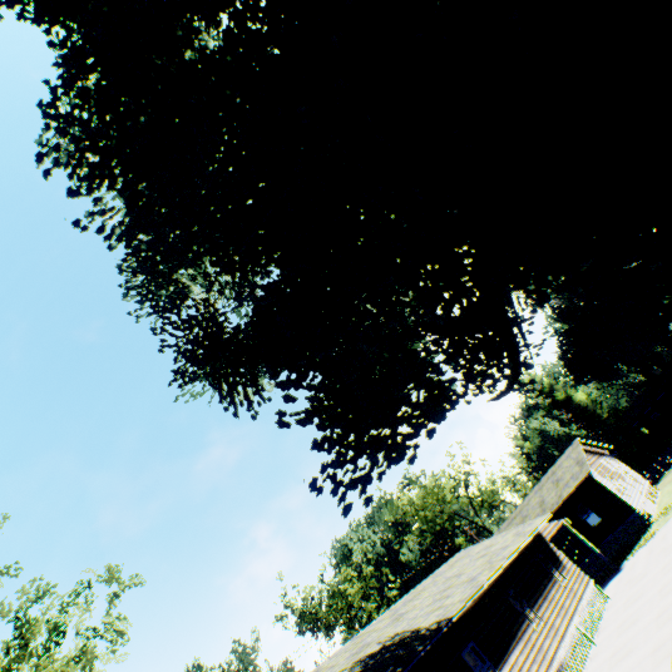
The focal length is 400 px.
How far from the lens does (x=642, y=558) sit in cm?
2388

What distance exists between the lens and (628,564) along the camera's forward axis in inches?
1000

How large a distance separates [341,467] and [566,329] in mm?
78253

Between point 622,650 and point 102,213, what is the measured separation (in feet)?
81.5

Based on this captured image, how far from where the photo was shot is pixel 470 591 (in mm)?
16596

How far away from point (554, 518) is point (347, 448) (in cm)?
2779

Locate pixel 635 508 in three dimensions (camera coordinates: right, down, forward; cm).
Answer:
(2072, 1206, 2954)

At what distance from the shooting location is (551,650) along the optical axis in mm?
17340

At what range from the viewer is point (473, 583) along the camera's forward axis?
57.8ft

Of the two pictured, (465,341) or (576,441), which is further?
(576,441)

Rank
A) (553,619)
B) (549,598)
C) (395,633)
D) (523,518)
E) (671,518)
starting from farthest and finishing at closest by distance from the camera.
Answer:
(523,518) → (671,518) → (549,598) → (553,619) → (395,633)

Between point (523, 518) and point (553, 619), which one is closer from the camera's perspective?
point (553, 619)

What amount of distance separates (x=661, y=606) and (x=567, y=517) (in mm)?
17019

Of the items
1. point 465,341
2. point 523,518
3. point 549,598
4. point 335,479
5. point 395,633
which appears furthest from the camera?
point 523,518

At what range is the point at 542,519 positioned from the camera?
24483 millimetres

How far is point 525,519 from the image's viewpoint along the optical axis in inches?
1379

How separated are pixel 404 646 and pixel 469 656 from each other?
588cm

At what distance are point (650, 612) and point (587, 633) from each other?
409 cm

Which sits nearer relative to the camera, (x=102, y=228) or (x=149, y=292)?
(x=102, y=228)

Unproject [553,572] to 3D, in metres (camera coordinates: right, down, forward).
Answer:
(12.71, 13.97, 24.65)

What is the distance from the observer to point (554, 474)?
3554cm

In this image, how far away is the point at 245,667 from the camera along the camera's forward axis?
7708 centimetres

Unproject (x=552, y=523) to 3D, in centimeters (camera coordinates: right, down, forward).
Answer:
(1402, 1229, 2733)
